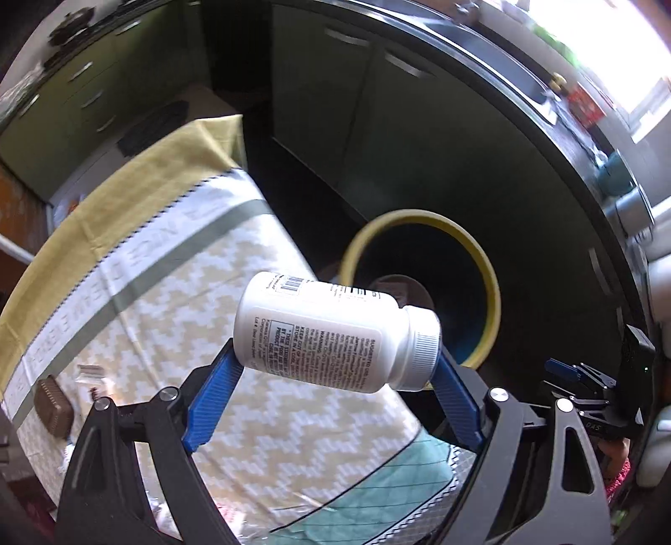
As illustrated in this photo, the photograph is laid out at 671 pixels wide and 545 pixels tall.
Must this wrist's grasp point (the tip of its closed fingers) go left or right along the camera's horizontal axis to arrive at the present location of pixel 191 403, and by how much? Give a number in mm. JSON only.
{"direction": "left", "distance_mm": 46}

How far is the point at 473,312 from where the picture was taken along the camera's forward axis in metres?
0.345

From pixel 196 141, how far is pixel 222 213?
10.6 centimetres

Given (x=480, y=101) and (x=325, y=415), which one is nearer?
(x=325, y=415)

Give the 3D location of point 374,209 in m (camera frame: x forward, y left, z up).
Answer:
(0.889, -0.148, 0.232)

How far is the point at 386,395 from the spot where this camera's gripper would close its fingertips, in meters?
0.128

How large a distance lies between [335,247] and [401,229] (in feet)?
2.046

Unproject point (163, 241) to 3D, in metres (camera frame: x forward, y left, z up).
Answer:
(0.226, 0.177, 0.035)

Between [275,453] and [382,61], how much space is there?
0.703m

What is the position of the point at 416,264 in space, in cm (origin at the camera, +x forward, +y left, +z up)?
(42.1, -14.1, 1.7)

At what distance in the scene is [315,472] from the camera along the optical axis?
0.610ft

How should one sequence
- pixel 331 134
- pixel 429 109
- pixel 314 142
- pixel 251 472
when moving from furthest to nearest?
pixel 314 142 > pixel 331 134 > pixel 429 109 > pixel 251 472

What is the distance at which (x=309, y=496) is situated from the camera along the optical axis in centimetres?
17.7

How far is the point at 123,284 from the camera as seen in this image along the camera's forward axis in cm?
20.6

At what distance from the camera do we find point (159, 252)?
8.76 inches

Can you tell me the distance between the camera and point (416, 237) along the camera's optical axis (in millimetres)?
364

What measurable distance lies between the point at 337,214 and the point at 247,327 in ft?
3.086

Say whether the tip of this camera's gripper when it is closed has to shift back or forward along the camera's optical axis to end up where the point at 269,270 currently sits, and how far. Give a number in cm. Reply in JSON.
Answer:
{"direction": "forward", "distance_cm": 10.4}

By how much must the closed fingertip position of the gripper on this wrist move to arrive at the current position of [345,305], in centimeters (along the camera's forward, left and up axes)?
(-3.4, -0.5, 2.3)

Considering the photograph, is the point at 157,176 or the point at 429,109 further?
the point at 429,109

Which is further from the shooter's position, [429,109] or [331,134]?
[331,134]

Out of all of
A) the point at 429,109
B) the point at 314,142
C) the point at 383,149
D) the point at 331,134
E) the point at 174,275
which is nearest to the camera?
the point at 174,275

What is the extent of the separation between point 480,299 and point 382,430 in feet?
0.789

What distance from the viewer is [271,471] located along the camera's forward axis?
0.181 metres

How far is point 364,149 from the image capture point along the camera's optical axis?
0.707m

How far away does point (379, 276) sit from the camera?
0.445 meters

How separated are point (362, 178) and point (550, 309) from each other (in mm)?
719
